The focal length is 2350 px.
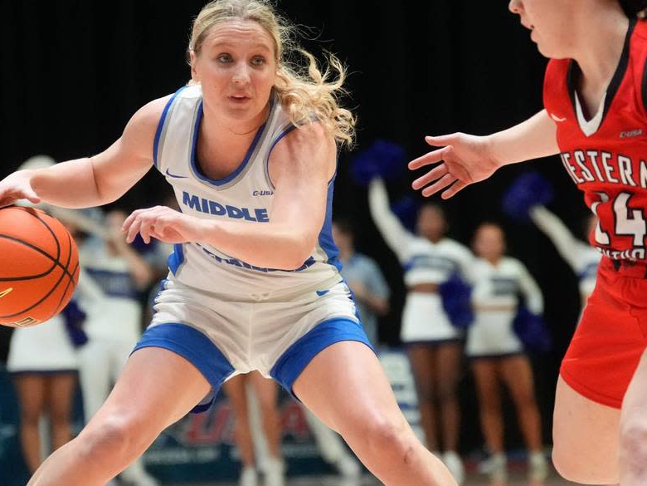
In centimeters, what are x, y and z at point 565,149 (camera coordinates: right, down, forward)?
(57, -22, 554)

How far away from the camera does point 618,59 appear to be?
5224 millimetres

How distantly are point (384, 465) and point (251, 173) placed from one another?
1.03 meters

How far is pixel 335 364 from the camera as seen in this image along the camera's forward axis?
6055mm

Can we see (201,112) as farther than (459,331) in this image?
No

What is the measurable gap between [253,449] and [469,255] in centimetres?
227

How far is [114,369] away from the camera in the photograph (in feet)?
51.3

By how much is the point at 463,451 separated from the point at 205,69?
1419 centimetres

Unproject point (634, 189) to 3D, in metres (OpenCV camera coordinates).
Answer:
(0.70, -0.12, 5.31)

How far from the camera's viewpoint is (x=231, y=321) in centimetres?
643

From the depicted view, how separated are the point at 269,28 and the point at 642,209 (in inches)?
55.6

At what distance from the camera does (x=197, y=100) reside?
6.58 m

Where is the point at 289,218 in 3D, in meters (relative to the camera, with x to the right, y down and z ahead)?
(-0.09, -0.06, 5.97)

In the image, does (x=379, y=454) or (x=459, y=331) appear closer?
(x=379, y=454)

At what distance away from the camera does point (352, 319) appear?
6444mm

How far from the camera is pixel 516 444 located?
2009cm

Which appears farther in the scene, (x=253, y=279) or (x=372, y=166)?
(x=372, y=166)

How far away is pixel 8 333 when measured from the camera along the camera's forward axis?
1848 cm

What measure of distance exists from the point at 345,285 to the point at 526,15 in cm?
151

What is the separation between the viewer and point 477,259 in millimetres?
17182

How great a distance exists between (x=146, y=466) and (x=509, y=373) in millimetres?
2665
